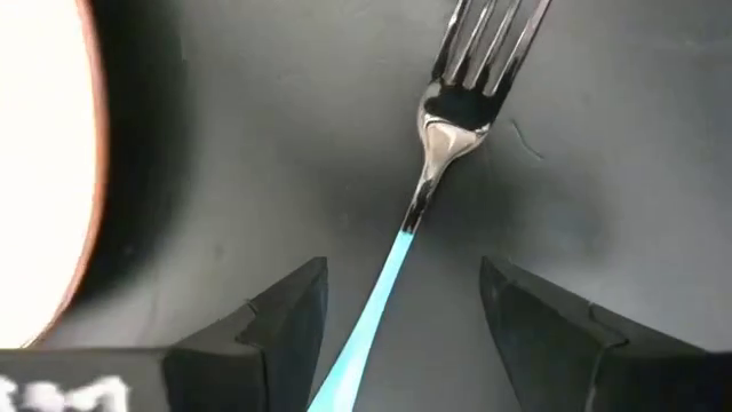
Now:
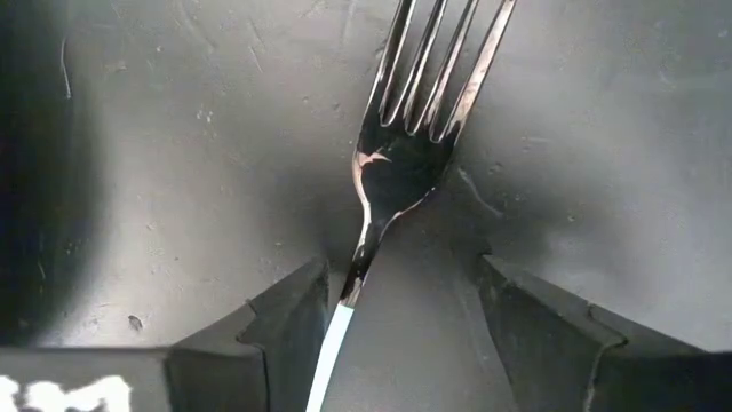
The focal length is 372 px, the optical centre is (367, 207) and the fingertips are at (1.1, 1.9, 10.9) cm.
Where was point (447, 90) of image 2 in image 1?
[504, 46]
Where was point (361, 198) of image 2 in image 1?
[423, 142]
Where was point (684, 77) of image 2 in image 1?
[706, 40]
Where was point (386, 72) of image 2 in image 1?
[458, 17]
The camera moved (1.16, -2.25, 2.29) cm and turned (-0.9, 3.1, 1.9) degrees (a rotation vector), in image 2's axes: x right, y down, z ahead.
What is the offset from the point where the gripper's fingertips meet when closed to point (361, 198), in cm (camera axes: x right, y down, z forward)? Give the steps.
Same point in image 1: (423, 142)
Lens distortion: small
Corrected for the turn = (423, 142) rotated by (0.9, -3.1, -1.9) degrees = (400, 135)
Parallax in y = 135 - 198 = -63 px
Pixels from centre = 135 - 207 = -72 px
Depth = (focal length * move down - pixels from centre * move ahead) / parallax = (372 * (-2.25) - (-72) * 2.29) / (-63) = (-837 - (-164.88)) / (-63) = -672.12 / (-63) = 10.7 cm
Right of the camera = (x - centre x) * depth / focal length = (361 - 367) * 10.7 / 372 = -0.2 cm
Down from the camera = (y - centre y) * depth / focal length = (198 - 207) * 10.7 / 372 = -0.3 cm
From the fingertips = (right, down, depth) - fingertips = (-0.2, -0.3, 10.7) - (1.1, 1.9, 10.9) = (-1.3, -2.2, -0.2) cm
Between the fingers? no
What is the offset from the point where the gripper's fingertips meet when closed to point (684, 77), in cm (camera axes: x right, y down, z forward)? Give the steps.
Same point in image 1: (706, 40)
Lens distortion: small
Corrected for the turn = (706, 40) rotated by (0.9, -3.1, -1.9) degrees = (668, 30)
Parallax in y = 30 - 77 = -47 px
Pixels from centre = 30 - 207 = -177 px
Depth = (focal length * move down - pixels from centre * move ahead) / parallax = (372 * (-2.25) - (-177) * 2.29) / (-47) = (-837 - (-405.33)) / (-47) = -431.67 / (-47) = 9.2 cm
Right of the camera: about 8.0 cm
Down from the camera: about -3.3 cm
From the fingertips = (right, down, depth) - fingertips = (8.0, -3.3, 9.2) - (1.1, 1.9, 10.9) = (6.9, -5.2, -1.7) cm
Between the fingers? no
